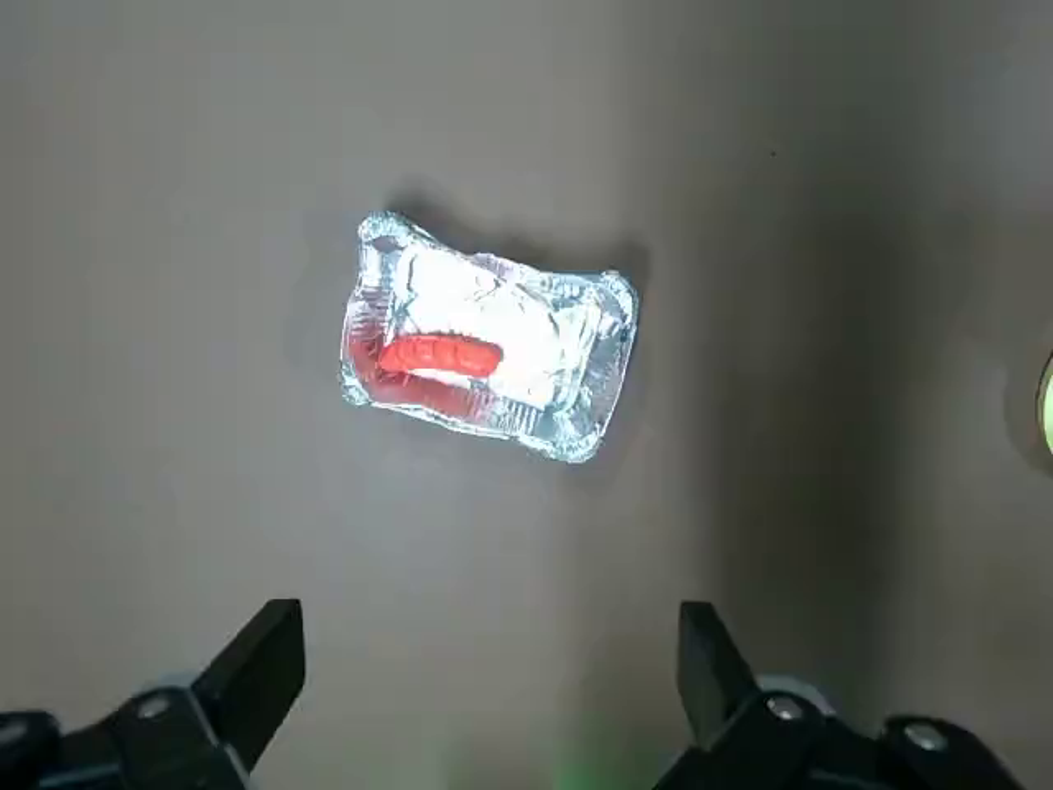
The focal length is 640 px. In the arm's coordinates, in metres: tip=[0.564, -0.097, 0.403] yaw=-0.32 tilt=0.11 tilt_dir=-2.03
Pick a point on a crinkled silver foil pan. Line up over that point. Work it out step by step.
Crinkled silver foil pan: pixel (560, 338)
Spot straight below the gripper: (534, 358)
Offset right in the picture: about 0.022 m
Offset up in the picture: about 0.018 m
Picture right, in the arm's axes = (cos(yaw), sin(yaw)) = (cos(-0.32), sin(-0.32)) = (0.949, -0.315)
Picture up, in the arm's axes = (-sin(yaw), cos(yaw)) = (0.315, 0.949)
Move = offset right * picture right + offset up * picture up = 0.022 * (0.949, -0.315) + 0.018 * (0.315, 0.949) = (0.027, 0.010) m
Target = tip + move = (0.564, -0.097) + (0.027, 0.010) = (0.591, -0.087) m
Distance to move = sqrt(0.027^2 + 0.010^2) = 0.029 m
Already lined up (within 0.02 m)? 0.029 >= 0.02, so no
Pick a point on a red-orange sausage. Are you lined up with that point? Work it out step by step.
Red-orange sausage: pixel (425, 356)
Spot straight below the gripper: (534, 358)
Offset right in the picture: about -0.091 m
Offset up in the picture: about 0.001 m
Picture right, in the arm's axes = (cos(yaw), sin(yaw)) = (cos(-0.32), sin(-0.32)) = (0.949, -0.315)
Picture up, in the arm's axes = (-sin(yaw), cos(yaw)) = (0.315, 0.949)
Move = offset right * picture right + offset up * picture up = -0.091 * (0.949, -0.315) + 0.001 * (0.315, 0.949) = (-0.086, 0.030) m
Target = tip + move = (0.564, -0.097) + (-0.086, 0.030) = (0.478, -0.067) m
Distance to move = sqrt((-0.086)^2 + 0.030^2) = 0.091 m
Lined up (within 0.02 m)? 0.091 >= 0.02, so no
